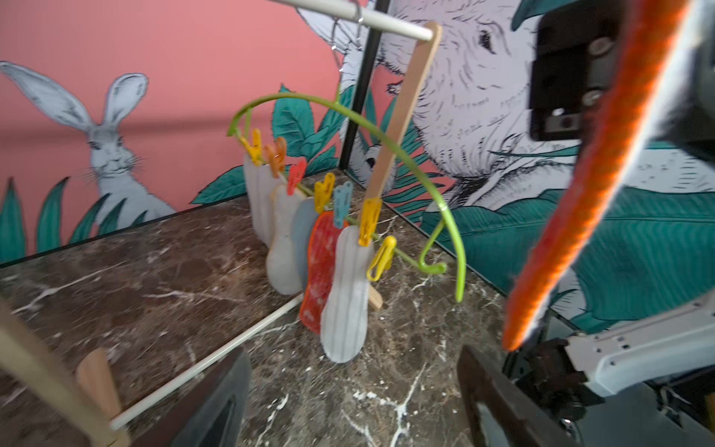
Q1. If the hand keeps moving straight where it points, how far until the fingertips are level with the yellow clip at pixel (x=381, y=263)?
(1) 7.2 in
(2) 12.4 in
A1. (1)

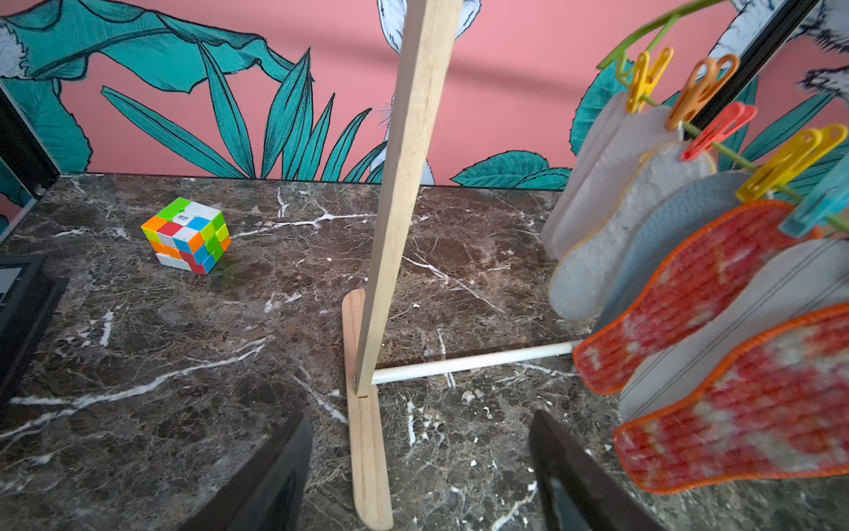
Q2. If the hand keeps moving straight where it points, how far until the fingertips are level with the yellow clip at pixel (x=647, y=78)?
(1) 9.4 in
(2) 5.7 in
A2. (1)

